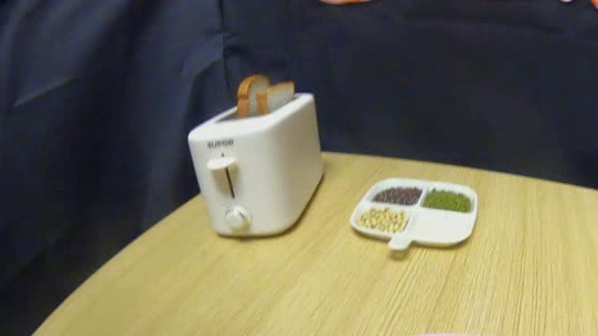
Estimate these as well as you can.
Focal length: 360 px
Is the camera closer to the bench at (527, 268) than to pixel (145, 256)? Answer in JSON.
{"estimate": true}
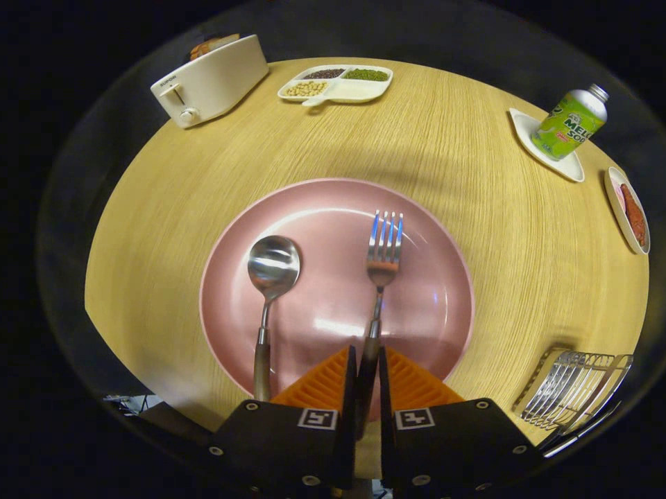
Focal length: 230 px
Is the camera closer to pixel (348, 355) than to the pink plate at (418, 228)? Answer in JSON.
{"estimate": true}
